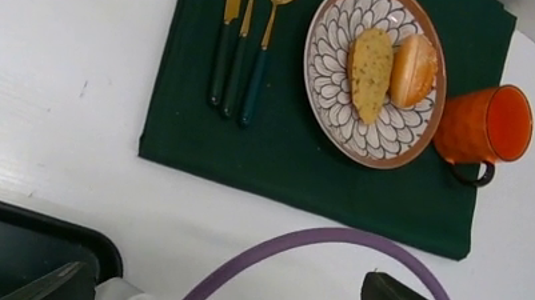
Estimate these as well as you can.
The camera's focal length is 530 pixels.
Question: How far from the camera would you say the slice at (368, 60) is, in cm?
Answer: 56.4

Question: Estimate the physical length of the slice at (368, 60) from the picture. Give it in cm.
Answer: 10.0

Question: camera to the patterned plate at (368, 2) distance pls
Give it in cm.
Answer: 57.7

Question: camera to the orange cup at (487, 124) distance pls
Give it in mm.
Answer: 589

